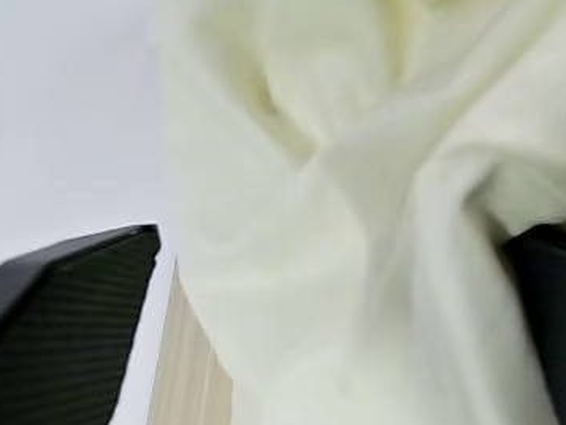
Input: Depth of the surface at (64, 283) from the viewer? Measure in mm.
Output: approx. 72 mm
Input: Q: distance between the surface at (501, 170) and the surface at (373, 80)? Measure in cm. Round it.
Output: approx. 5 cm
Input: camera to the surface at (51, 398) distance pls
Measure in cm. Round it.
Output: approx. 7 cm
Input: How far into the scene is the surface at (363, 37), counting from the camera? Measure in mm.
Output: approx. 118 mm
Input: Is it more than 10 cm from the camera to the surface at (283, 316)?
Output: yes
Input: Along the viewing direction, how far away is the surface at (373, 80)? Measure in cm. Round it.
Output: approx. 12 cm
